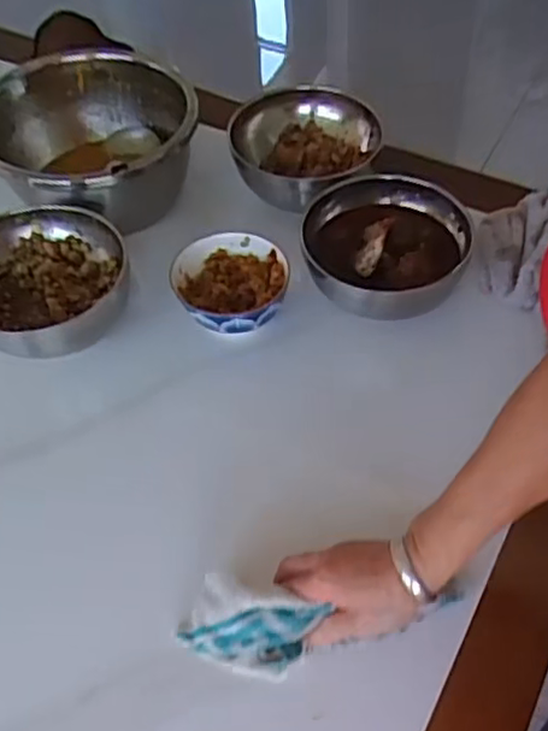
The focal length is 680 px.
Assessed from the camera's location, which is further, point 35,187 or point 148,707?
point 35,187

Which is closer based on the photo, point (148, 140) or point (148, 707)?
point (148, 707)

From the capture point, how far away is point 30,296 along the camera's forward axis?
758 millimetres

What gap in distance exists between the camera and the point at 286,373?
2.303 ft

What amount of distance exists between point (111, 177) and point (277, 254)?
189mm

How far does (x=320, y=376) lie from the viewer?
701 millimetres

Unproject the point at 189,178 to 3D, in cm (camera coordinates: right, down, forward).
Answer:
(-9.3, -21.1, 89.8)

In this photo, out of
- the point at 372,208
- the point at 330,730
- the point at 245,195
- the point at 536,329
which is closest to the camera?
the point at 330,730

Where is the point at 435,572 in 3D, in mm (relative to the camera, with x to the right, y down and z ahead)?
(110, 140, 432)

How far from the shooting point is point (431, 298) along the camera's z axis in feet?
2.19

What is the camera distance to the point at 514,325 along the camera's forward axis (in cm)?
70.7

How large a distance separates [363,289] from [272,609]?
1.046 feet

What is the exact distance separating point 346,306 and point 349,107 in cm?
26.9

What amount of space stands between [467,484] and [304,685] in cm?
20.3

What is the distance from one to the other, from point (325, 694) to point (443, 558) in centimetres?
15.0

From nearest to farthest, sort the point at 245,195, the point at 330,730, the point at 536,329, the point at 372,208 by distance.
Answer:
the point at 330,730 → the point at 536,329 → the point at 372,208 → the point at 245,195

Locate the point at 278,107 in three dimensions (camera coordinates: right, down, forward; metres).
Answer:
(0.014, -0.285, 0.870)

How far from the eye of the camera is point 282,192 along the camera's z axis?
0.80m

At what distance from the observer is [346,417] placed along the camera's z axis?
0.70 meters

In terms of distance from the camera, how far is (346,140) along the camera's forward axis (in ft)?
2.81

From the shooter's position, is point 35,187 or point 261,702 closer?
point 261,702

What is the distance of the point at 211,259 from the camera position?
751 millimetres

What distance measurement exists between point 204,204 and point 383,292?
326 millimetres
